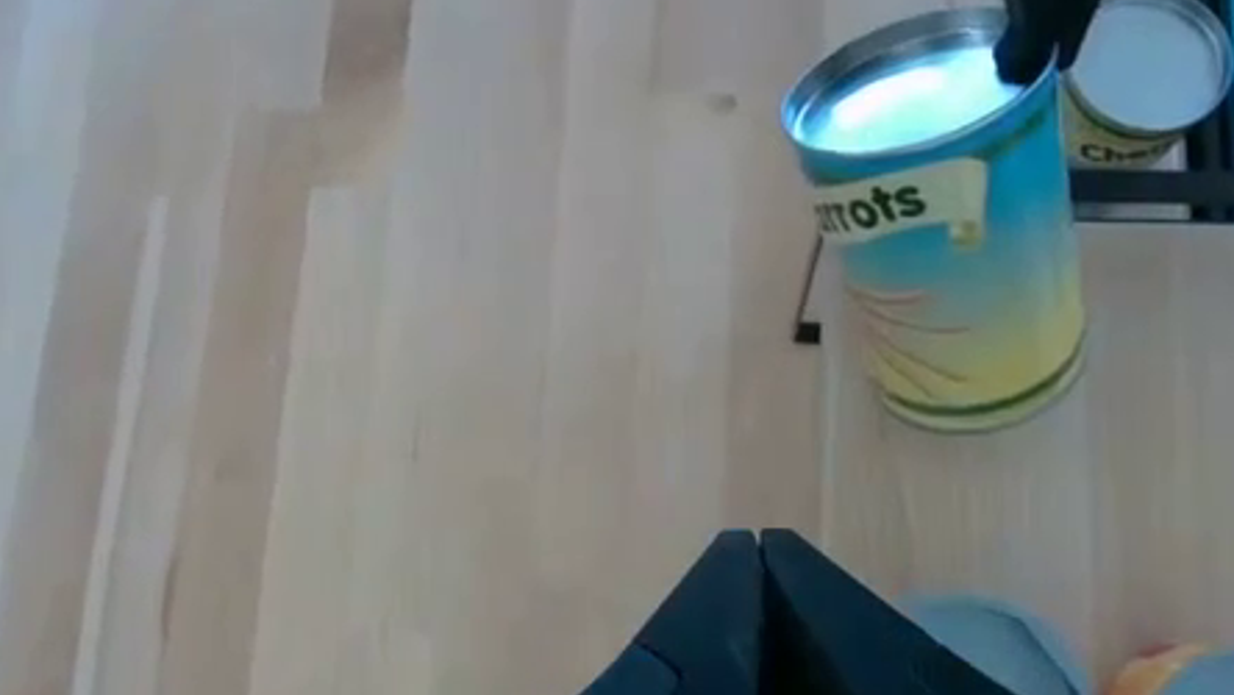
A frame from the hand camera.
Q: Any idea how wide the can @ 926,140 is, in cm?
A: approximately 6.1 cm
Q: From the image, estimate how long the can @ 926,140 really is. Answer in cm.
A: approximately 11.7 cm
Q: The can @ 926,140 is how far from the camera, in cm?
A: approximately 20.9 cm
